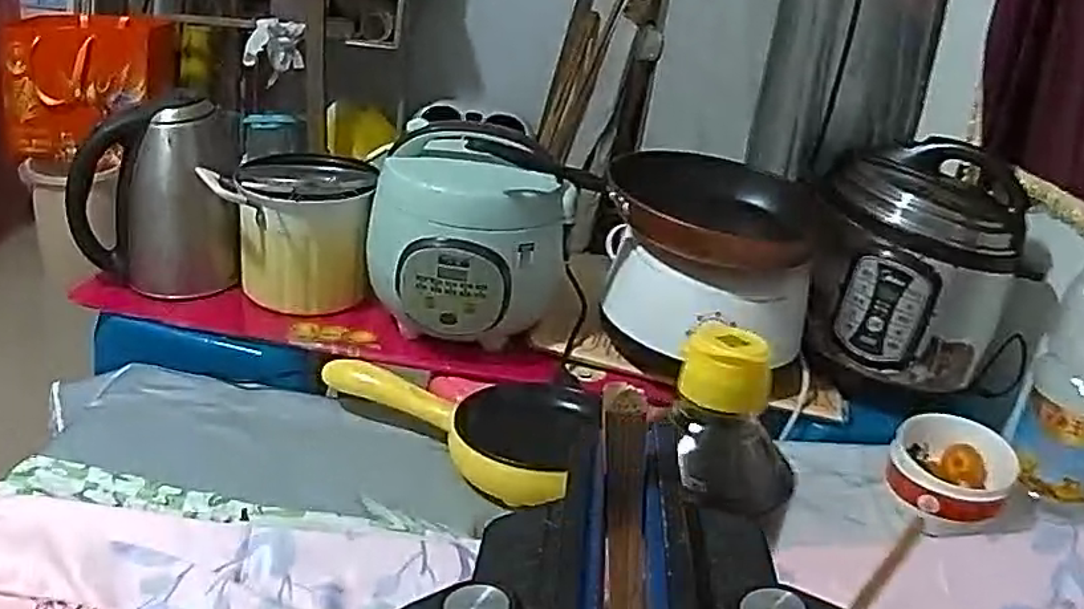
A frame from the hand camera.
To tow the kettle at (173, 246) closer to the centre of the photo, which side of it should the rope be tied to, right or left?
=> right
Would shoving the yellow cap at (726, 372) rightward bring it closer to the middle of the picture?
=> no
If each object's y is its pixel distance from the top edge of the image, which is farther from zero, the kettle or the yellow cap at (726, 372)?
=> the yellow cap
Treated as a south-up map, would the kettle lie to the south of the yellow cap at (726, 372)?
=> yes
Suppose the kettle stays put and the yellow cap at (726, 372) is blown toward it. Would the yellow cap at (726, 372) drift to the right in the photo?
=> no
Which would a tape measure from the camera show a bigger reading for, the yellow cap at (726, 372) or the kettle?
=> the kettle
